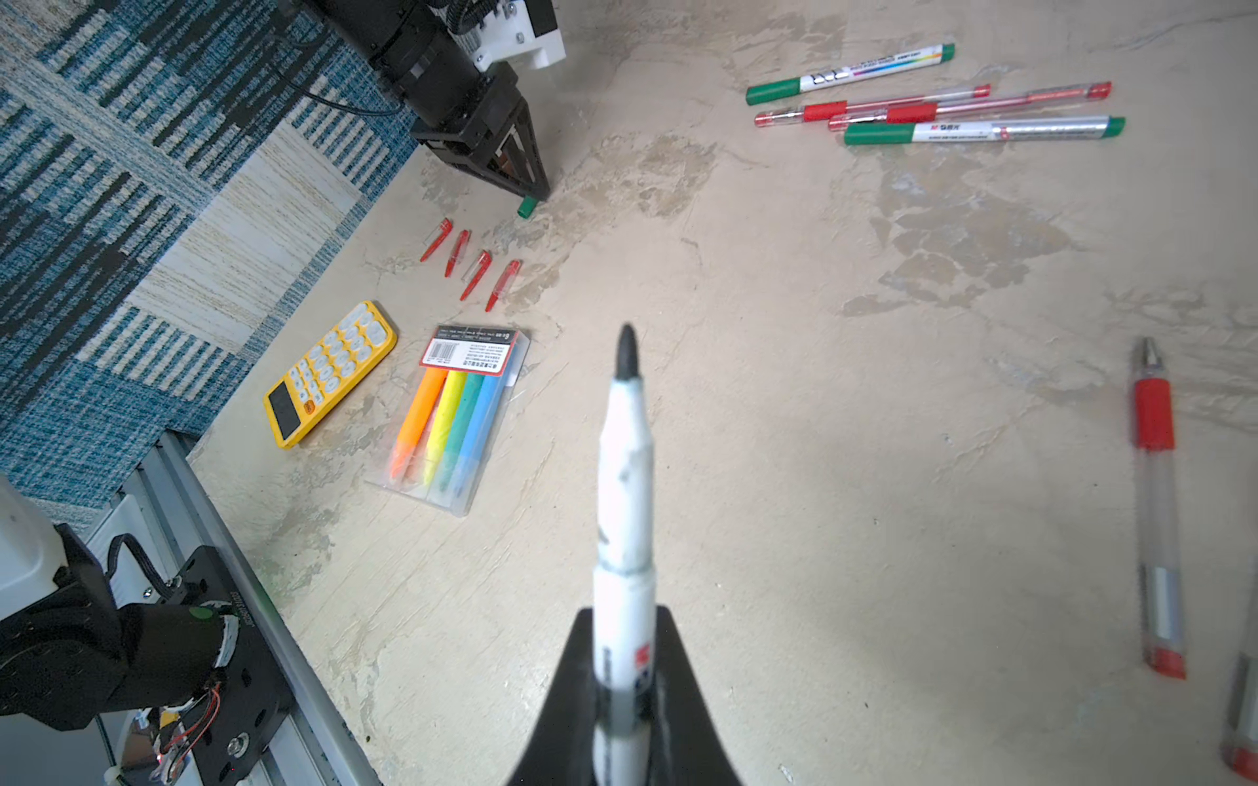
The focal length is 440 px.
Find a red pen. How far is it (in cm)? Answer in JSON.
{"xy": [513, 268], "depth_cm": 39.9}
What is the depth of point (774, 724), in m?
0.21
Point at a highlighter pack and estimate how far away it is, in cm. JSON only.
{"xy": [443, 430], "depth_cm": 34.1}
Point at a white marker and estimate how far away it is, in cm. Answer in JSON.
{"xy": [626, 446], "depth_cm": 6.6}
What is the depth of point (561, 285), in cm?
37.5
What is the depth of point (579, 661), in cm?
7.7
